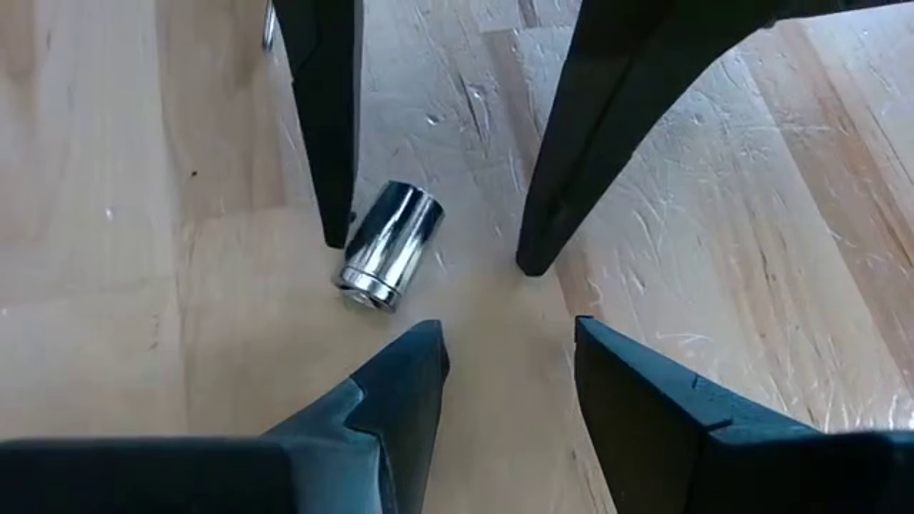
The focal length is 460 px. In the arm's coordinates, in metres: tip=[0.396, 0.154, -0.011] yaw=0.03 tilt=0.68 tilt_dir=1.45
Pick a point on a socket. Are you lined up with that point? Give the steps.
Socket: at (389, 246)
Where the gripper would land if lowered vertically: (509, 338)
Gap right in the image: about -0.028 m
Gap up in the image: about 0.019 m
Image right, in the arm's axes = (cos(yaw), sin(yaw)) = (cos(0.03), sin(0.03)) = (1.000, 0.030)
Image up, in the arm's axes = (-sin(yaw), cos(yaw)) = (-0.030, 1.000)
Move = gap right * image right + gap up * image up = -0.028 * (1.000, 0.030) + 0.019 * (-0.030, 1.000) = (-0.029, 0.018) m
Goal = tip + move = (0.396, 0.154) + (-0.029, 0.018) = (0.367, 0.172) m
Length of the move = sqrt((-0.029)^2 + 0.018^2) = 0.034 m
Lined up (within 0.02 m)? 0.034 >= 0.02, so no
